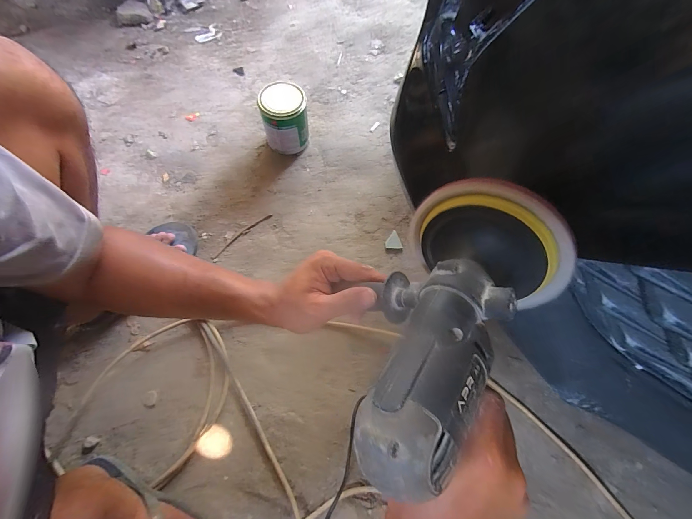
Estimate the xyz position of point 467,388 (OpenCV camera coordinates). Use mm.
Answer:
(78, 83, 192)

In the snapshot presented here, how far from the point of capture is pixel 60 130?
322 mm

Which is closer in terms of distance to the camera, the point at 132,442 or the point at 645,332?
the point at 645,332

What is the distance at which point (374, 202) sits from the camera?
718mm

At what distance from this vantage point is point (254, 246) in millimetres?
678

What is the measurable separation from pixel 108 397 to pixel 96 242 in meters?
0.41

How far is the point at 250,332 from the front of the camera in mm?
607

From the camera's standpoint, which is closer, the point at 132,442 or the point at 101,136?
the point at 132,442

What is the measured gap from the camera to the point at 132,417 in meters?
0.55

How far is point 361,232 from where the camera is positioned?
69.7 centimetres

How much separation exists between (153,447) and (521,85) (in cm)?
88.0

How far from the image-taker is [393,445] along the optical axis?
0.543ft

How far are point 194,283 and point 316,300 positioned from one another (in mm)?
149

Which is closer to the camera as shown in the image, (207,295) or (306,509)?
(207,295)

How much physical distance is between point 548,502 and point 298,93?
37.28 inches

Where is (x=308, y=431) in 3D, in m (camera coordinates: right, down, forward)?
(-0.068, 0.311, 0.539)

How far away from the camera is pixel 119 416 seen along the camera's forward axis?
0.55 m

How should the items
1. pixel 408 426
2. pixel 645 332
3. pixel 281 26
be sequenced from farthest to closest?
pixel 281 26 > pixel 645 332 > pixel 408 426

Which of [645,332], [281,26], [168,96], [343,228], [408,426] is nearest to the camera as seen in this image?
[408,426]

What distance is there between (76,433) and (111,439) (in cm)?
6.4

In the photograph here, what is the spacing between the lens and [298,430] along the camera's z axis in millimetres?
538

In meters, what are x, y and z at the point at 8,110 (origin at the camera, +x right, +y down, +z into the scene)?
(-0.317, -0.140, 0.280)

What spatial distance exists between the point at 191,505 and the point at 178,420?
134 millimetres
